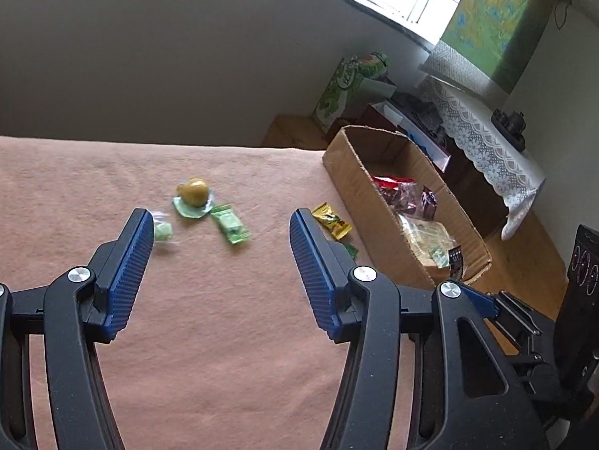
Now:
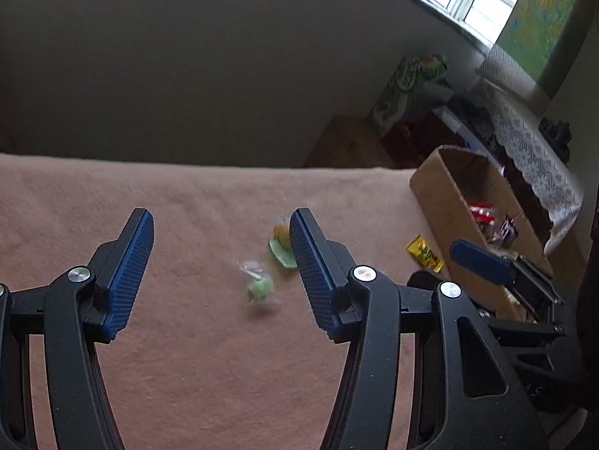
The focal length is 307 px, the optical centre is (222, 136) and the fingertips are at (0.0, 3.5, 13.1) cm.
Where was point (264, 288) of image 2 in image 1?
[163, 231]
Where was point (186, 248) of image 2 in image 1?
[104, 200]
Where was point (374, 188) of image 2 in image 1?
[282, 163]
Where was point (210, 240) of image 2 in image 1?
[124, 195]
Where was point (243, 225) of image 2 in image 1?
[153, 185]
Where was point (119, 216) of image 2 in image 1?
[55, 176]
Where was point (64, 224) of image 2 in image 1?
[16, 182]
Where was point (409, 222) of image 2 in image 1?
[318, 192]
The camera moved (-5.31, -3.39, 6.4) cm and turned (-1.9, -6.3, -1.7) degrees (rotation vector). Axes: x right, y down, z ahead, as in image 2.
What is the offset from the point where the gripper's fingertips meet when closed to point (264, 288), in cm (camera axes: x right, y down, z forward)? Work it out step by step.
Match in image 1: (163, 231)
Lens distortion: too large to triangulate
Estimated depth ≈ 19.5 cm
Right of the camera ≈ 2.9 cm
Down from the camera ≈ 10.7 cm
Offset = (right, down, depth) - fingertips = (2.9, 10.7, 19.5) - (0.0, 3.5, 13.1) = (2.9, 7.2, 6.4) cm
If I closed now, would that point be between the fingertips? no
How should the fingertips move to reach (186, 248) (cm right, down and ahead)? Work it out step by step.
Match in image 1: (104, 200)
Lens distortion: small
Corrected for the turn = (104, 200) rotated by (1.9, 6.3, 1.7) degrees = (140, 185)
Shift in y = 185 - 248 = -63 px
Pixels from centre = 185 - 136 = 49 px
Depth = (focal length × move down - pixels from centre × move ahead) / shift = (307 × (-3.39) - 49 × 6.4) / (-63) = (-1040.73 - 313.6) / (-63) = -1354.33 / (-63) = 21.5 cm
Right of the camera ≈ -2.7 cm
Down from the camera ≈ 8.3 cm
Offset = (right, down, depth) - fingertips = (-2.7, 8.3, 21.5) - (0.0, 3.5, 13.1) = (-2.7, 4.8, 8.4) cm
If I closed now, would that point be between the fingertips? no
